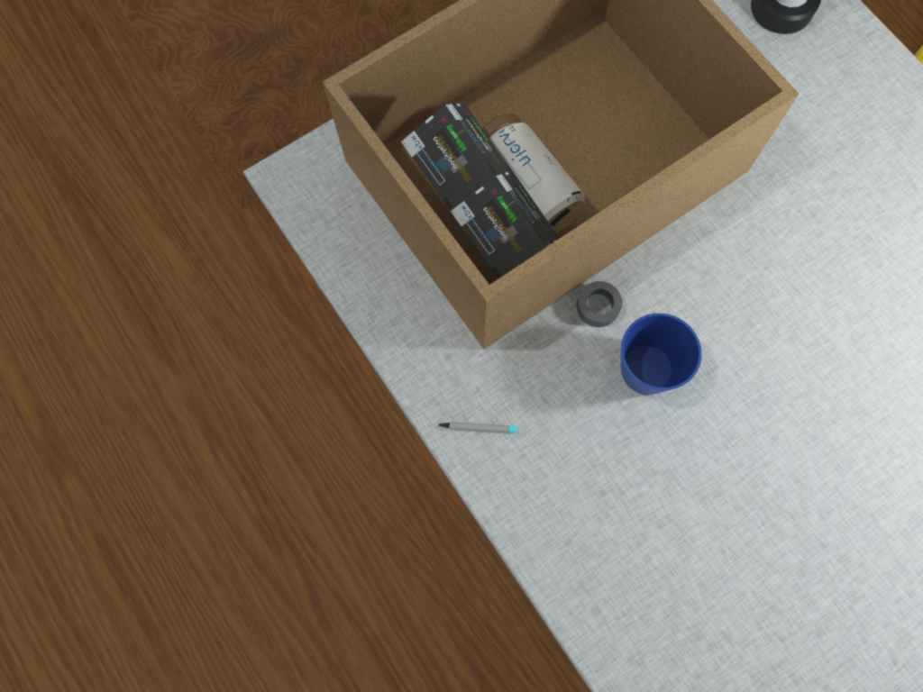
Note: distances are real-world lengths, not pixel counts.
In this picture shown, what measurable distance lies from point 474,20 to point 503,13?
45mm

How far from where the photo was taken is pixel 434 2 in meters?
1.603

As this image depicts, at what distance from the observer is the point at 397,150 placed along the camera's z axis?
1055mm

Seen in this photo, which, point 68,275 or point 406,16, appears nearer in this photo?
point 406,16

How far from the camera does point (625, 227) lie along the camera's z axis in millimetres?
907

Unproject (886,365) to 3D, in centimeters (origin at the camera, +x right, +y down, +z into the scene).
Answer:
(49.0, 2.2, 97.3)

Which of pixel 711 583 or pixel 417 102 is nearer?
pixel 711 583

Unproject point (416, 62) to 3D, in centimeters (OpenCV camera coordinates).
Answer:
(-5.0, -31.8, 94.6)

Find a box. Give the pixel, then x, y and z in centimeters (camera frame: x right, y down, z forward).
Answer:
(479, 188), at (2.0, -16.6, 89.2)

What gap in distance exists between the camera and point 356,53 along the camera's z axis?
1592 millimetres

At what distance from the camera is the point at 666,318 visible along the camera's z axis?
0.916 m

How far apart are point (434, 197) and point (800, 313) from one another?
458 millimetres

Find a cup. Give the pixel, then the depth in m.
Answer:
(659, 353), 0.976 m

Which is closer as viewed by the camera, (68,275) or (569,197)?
(569,197)

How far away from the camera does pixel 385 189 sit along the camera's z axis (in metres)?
0.938

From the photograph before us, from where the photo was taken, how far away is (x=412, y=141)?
89.9cm

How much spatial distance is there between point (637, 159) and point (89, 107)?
137.6 cm

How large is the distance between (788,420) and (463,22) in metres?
0.576

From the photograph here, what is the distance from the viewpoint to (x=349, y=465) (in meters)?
1.653
